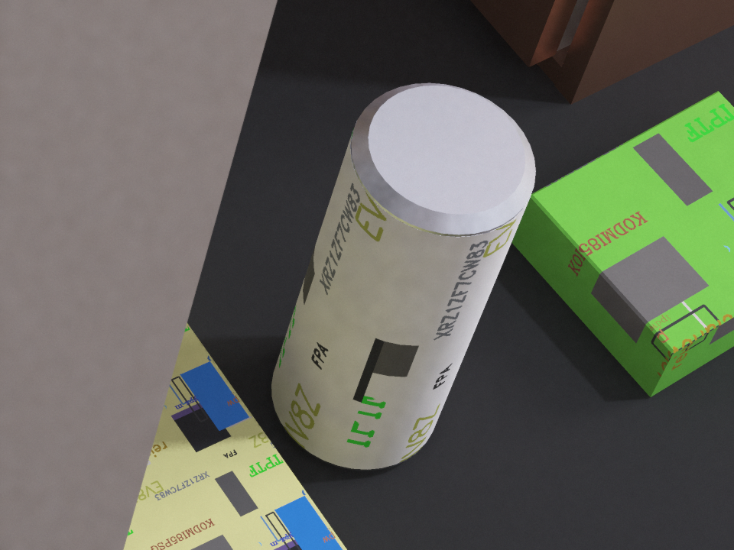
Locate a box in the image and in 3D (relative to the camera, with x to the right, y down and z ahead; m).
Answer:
(647, 244), at (0.090, -0.010, 0.993)

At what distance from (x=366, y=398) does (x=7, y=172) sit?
1.621 feet

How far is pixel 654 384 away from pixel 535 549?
0.240 feet

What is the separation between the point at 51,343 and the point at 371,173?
0.38 meters

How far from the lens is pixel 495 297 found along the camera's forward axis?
3.287ft

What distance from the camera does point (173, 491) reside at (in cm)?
89.9

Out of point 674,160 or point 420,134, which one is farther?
point 674,160

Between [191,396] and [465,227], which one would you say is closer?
[465,227]

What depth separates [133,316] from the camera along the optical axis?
48.0 cm

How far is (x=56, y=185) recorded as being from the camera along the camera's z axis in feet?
1.43

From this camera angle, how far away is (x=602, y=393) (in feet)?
3.24

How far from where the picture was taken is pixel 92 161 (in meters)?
0.44

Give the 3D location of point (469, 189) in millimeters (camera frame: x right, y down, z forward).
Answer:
(28, -24, 853)

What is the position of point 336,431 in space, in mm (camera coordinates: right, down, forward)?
(-9, 47, 932)

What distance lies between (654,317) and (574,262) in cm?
3.3

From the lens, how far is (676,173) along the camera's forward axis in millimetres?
1012

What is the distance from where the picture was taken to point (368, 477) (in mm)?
952

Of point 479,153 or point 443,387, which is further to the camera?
point 443,387
